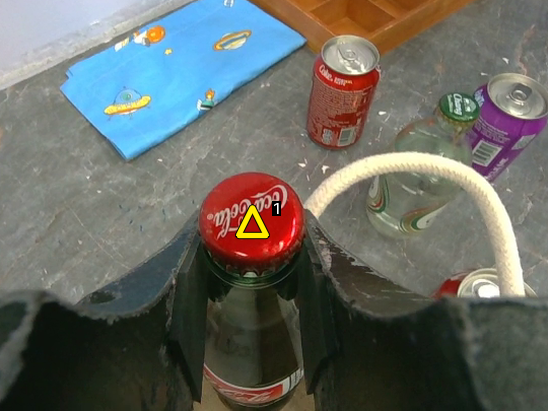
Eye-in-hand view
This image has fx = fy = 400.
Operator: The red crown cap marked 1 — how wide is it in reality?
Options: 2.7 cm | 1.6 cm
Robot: 2.7 cm
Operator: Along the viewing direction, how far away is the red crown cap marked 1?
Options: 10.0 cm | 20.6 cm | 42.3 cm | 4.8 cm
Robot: 10.0 cm
